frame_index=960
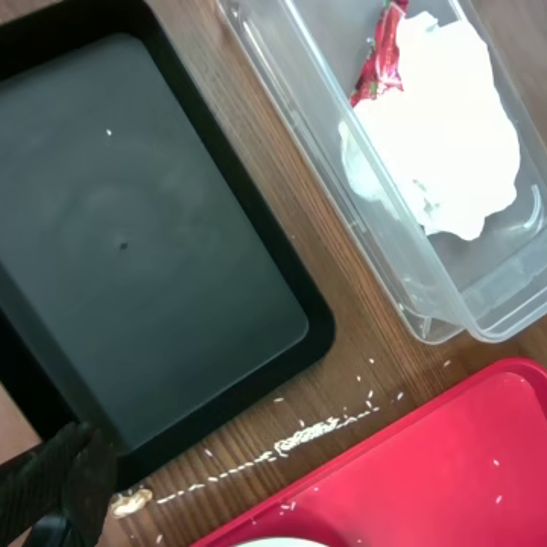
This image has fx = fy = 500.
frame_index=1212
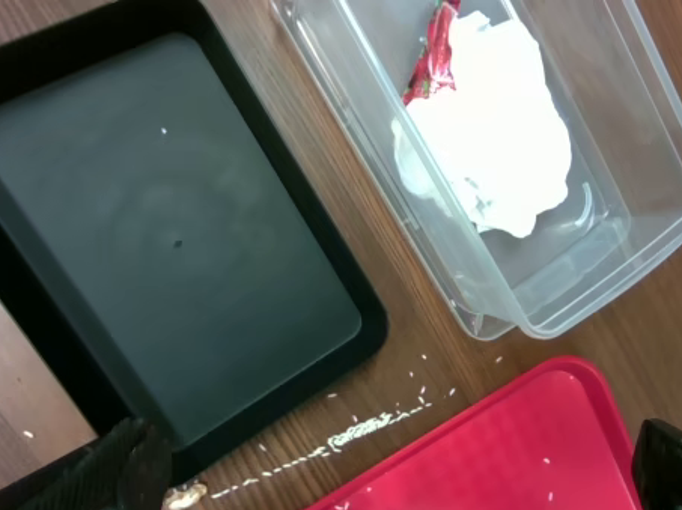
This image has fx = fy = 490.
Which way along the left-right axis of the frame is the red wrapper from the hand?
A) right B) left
A
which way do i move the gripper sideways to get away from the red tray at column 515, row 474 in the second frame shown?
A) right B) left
B
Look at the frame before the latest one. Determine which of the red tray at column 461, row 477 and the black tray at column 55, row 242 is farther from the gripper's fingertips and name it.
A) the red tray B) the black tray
A
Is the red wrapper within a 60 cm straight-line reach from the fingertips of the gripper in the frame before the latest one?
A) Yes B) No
A
